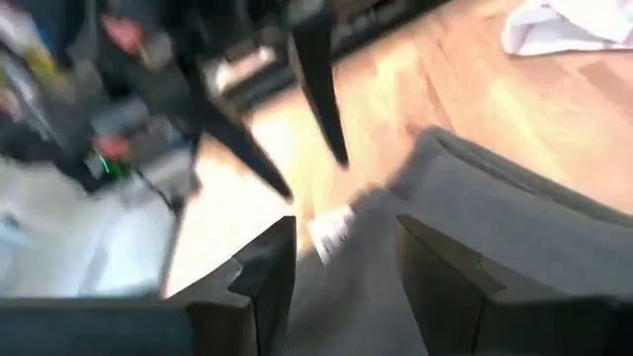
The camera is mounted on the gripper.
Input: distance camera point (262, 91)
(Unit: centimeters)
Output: I'd say 44.1 centimeters.
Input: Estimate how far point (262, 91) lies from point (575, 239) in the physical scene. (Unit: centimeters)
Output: Close to 37.7 centimeters.
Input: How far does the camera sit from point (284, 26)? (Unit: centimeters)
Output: Around 15.3 centimeters.
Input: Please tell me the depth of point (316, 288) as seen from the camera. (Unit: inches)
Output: Approximately 9.5 inches.
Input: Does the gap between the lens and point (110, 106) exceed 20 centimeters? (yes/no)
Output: no
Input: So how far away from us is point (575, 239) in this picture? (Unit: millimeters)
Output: About 171 millimeters from the camera.
